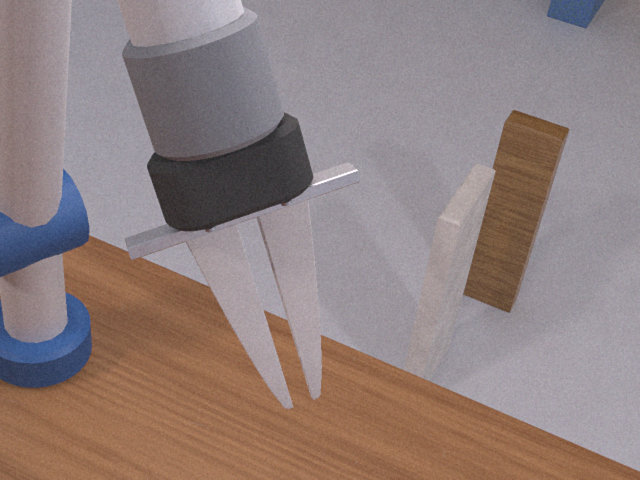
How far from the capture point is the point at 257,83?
16.14 inches

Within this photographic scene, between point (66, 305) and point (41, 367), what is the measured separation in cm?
5.8

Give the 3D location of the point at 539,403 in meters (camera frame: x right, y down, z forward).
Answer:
(0.398, 0.297, 1.881)

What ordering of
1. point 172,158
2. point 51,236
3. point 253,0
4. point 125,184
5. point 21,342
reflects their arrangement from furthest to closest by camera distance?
1. point 253,0
2. point 125,184
3. point 21,342
4. point 51,236
5. point 172,158

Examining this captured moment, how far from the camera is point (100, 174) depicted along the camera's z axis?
2.258 m

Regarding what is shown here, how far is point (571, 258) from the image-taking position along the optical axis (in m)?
2.204

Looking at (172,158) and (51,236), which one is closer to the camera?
(172,158)

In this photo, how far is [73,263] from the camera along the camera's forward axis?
0.892 metres

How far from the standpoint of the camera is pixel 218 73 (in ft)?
1.307

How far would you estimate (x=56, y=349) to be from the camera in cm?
76.9

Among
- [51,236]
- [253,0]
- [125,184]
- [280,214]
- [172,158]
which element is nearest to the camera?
[172,158]

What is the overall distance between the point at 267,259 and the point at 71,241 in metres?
1.382

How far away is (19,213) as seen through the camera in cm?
68.5

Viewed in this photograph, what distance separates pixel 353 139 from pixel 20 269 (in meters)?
1.779

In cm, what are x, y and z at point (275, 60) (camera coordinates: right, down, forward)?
(-11.6, -46.6, 269.4)

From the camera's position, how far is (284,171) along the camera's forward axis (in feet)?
1.410

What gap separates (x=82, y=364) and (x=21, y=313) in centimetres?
7.0

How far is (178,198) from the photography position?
424 millimetres

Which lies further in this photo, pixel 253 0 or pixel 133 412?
pixel 253 0

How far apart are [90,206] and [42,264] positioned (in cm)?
147.7

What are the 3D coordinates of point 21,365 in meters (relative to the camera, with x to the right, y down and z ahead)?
(-0.220, 0.092, 0.763)

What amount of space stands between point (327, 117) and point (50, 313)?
5.922 feet
